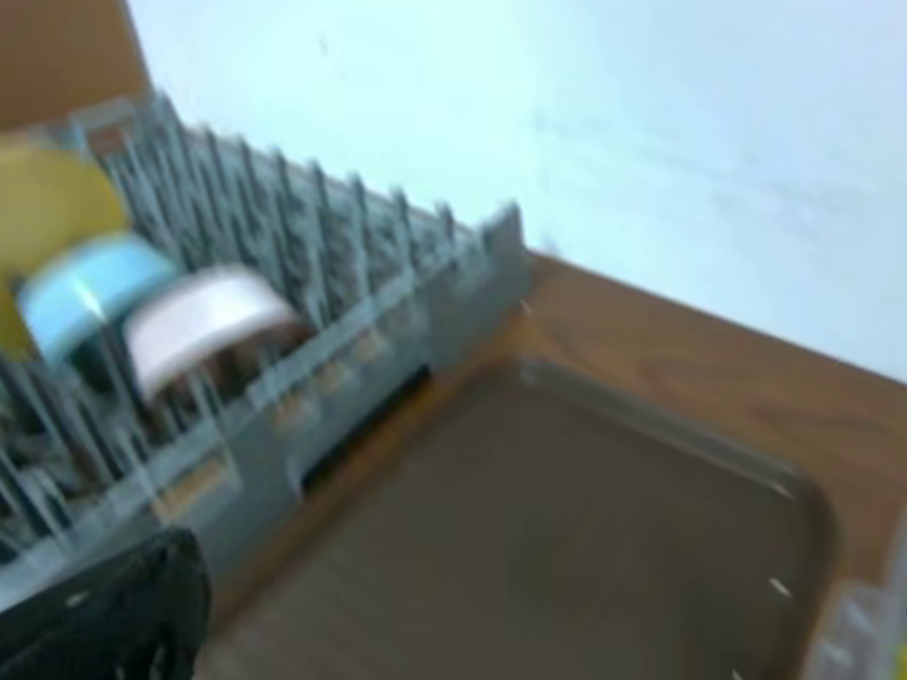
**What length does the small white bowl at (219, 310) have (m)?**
0.097 metres

